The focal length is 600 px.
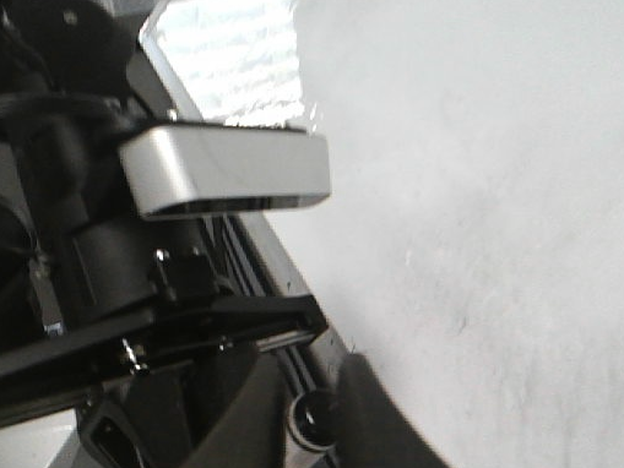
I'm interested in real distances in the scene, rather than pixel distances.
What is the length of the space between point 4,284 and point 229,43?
0.366m

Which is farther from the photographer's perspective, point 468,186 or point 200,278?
point 468,186

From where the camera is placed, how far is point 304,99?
50.9cm

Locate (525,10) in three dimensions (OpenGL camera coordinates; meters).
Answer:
(0.129, 0.135, -0.366)

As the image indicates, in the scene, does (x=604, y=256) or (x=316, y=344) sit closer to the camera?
(x=604, y=256)

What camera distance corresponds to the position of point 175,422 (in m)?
0.211

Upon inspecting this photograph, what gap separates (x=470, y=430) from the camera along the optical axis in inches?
11.69

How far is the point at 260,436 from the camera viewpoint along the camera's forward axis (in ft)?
0.271

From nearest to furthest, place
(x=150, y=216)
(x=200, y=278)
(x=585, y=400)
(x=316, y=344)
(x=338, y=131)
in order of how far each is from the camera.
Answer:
1. (x=150, y=216)
2. (x=200, y=278)
3. (x=585, y=400)
4. (x=316, y=344)
5. (x=338, y=131)

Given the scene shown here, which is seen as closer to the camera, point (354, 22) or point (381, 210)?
point (381, 210)

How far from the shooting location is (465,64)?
1.272 ft

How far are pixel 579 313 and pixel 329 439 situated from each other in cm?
13.4

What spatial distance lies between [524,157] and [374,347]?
5.41 inches

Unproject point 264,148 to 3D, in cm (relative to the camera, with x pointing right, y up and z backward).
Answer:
(-1.5, 2.6, -18.3)

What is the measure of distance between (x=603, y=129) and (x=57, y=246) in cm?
26.0

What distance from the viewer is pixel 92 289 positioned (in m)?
0.201

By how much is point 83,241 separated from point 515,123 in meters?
0.247

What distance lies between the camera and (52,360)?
0.187m

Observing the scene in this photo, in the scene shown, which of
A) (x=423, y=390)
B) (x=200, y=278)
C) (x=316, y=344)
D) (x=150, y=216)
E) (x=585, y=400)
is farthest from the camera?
(x=316, y=344)

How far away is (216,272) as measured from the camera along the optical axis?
22.0 centimetres

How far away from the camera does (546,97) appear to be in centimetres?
33.5

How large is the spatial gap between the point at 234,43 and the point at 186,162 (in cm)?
51.6

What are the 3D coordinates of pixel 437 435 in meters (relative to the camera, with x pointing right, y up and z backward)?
(0.064, -0.103, -0.307)
